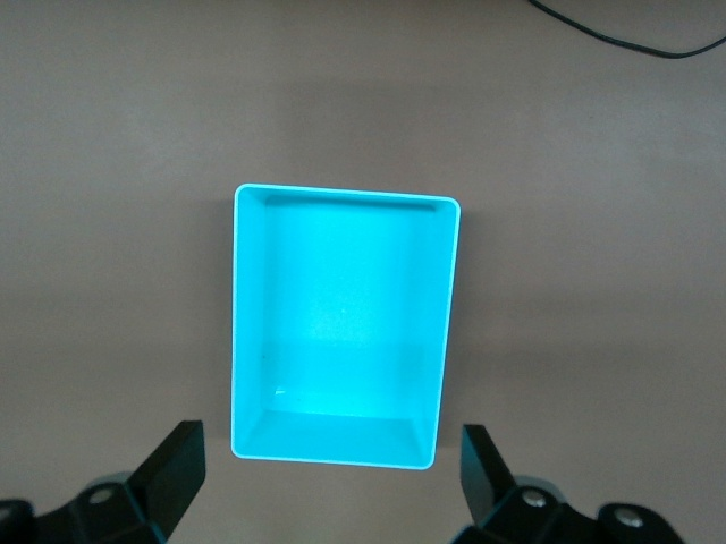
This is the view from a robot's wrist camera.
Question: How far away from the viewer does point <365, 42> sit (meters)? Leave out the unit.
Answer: 0.504

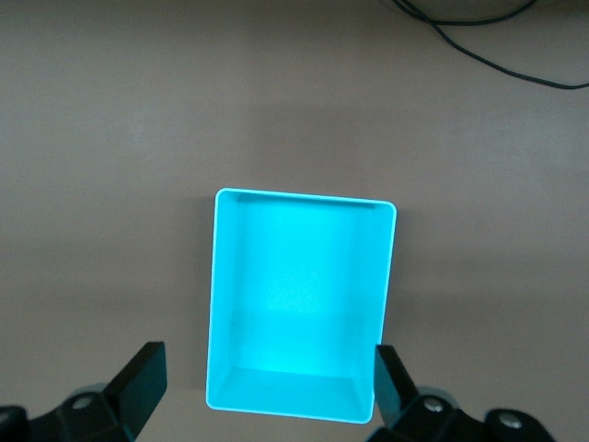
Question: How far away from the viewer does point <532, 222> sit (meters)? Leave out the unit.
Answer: 0.528

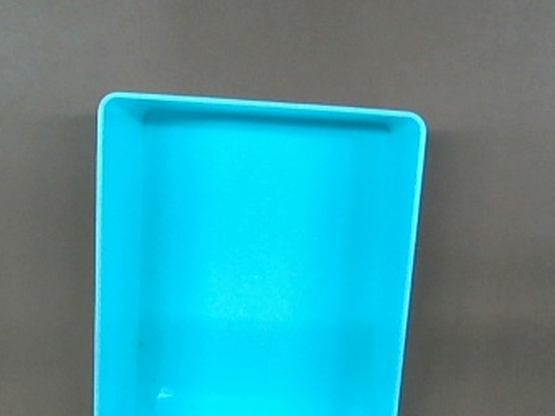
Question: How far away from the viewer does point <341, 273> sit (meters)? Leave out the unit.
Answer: 0.550

